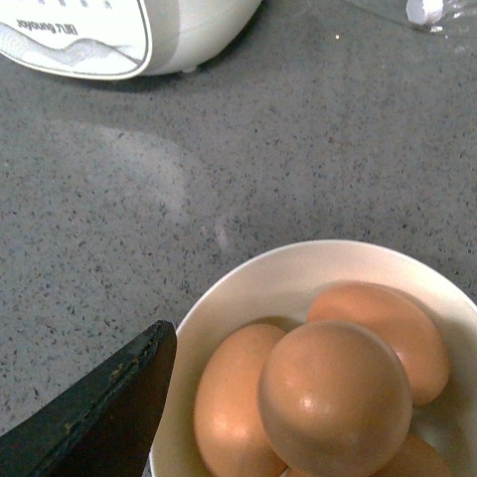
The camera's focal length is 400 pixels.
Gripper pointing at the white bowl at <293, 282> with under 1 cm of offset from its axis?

no

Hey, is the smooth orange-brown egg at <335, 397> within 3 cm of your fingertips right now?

yes

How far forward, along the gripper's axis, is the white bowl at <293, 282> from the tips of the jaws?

about 53 mm

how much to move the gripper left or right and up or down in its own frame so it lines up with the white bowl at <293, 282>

left by 10 mm and down by 22 mm

